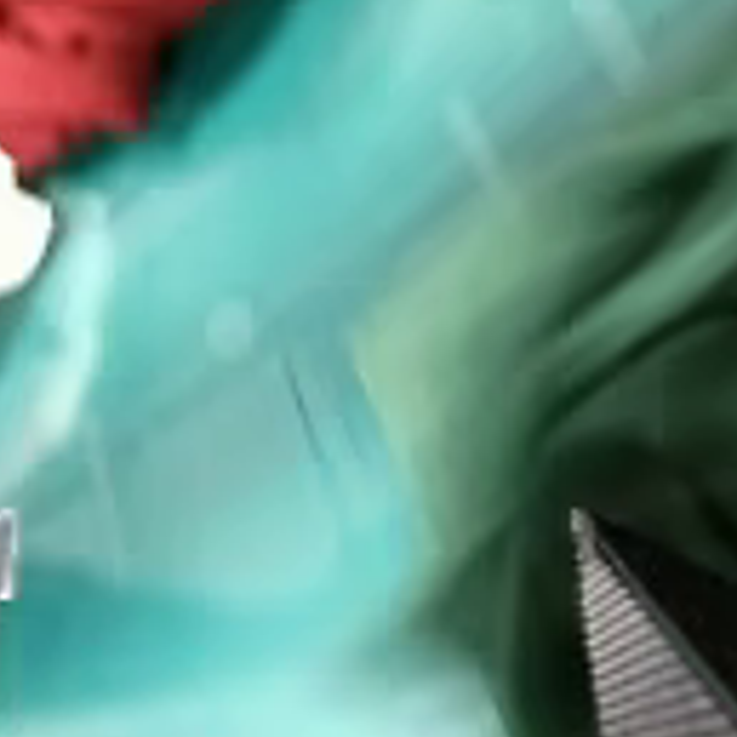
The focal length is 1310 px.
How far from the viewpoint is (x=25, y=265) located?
1.609ft

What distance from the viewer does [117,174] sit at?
46.9 cm

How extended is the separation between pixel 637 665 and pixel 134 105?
0.35m

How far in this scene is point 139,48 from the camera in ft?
1.48

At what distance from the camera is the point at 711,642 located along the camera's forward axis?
13.6 centimetres

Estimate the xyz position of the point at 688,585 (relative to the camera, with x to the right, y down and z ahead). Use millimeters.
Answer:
(34, 23, 147)

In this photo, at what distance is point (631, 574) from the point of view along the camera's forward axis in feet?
0.51

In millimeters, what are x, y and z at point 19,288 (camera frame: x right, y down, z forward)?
(-133, -31, 490)

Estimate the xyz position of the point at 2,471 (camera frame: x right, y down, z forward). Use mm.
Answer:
(-135, 38, 474)

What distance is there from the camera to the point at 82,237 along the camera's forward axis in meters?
0.47

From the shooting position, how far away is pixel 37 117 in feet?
1.52

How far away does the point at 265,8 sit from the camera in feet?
1.44

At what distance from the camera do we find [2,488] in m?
0.47
